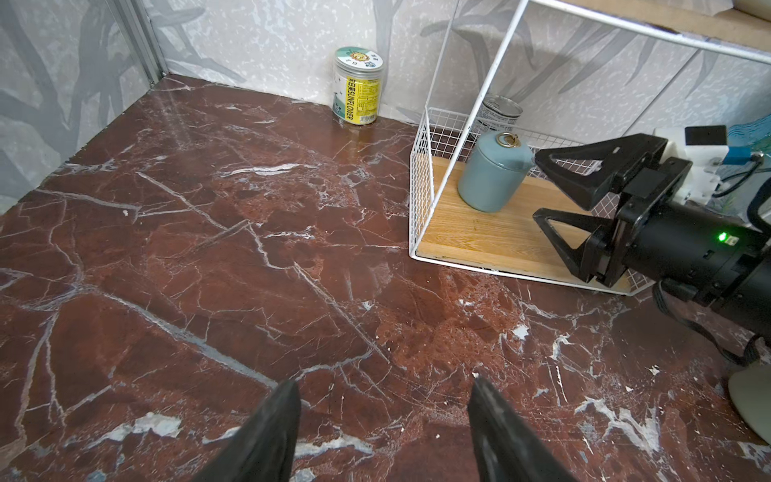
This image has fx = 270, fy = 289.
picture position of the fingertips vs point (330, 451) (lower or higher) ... higher
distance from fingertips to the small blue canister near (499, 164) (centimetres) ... 30
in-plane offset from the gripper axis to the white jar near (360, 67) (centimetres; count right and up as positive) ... (-4, 12)
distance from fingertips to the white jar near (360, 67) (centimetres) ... 44
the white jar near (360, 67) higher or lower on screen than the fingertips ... higher
